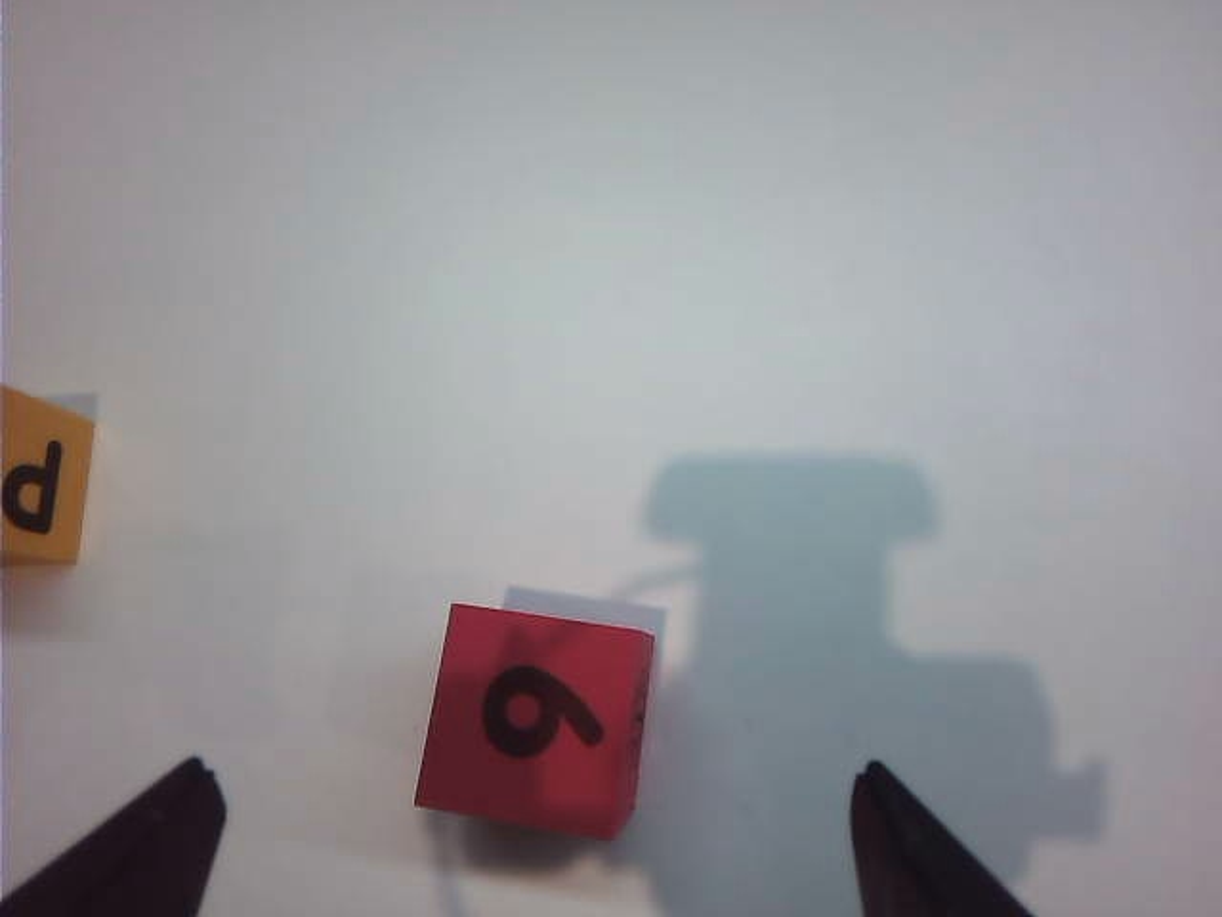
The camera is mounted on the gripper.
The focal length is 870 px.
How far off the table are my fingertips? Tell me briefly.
I'd estimate 17.5 centimeters.
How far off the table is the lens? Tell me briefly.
The camera is at 27.6 centimeters.
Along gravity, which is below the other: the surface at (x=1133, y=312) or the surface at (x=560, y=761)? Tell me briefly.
The surface at (x=1133, y=312) is lower.
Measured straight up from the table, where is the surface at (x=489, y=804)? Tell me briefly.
It's 5.1 centimeters up.
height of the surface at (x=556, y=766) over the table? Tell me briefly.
It's 5.1 centimeters up.
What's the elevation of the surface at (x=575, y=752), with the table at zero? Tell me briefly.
Its height is 5.1 centimeters.
